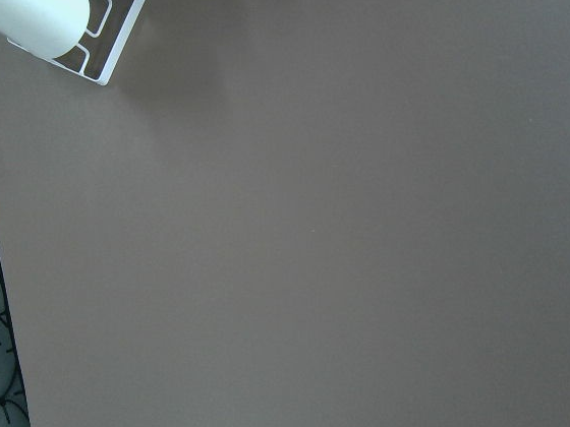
farthest of pixel [31, 116] and pixel [373, 328]:
pixel [31, 116]
pixel [139, 368] camera distance (cm):
47
pixel [110, 381] depth (from camera) (cm):
47
point-to-point distance pixel [261, 74]–pixel [139, 368] (cm):
31
depth of pixel [130, 324] (cm):
47
